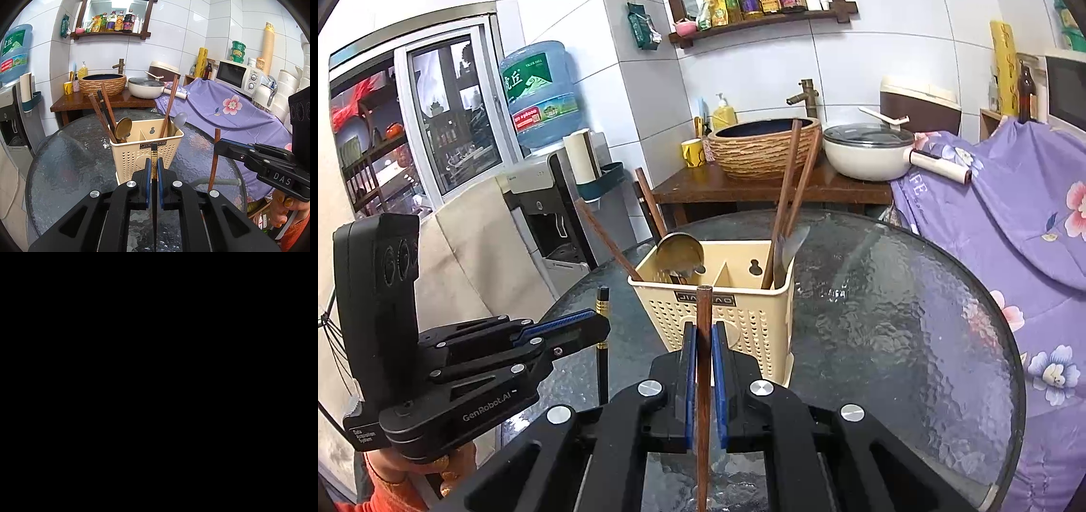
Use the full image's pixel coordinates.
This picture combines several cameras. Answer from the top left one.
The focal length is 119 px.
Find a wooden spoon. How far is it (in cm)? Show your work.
Location: (122, 128)
Endpoints: (120, 140), (127, 117)
Size in pixels = sqrt((127 - 120)^2 + (140 - 117)^2) = 24 px
True size: about 4.9 cm
Distance from the camera = focal length * true size / size in pixels = 119 * 4.9 / 24 = 24.3 cm
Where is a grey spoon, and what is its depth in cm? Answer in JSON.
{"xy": [180, 120], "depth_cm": 24.3}
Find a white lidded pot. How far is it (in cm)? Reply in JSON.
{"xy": [145, 87], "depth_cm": 77.1}
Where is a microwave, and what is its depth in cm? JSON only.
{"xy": [236, 77], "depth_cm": 74.5}
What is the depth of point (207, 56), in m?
1.093
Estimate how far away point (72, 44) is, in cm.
70.0
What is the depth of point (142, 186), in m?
0.080
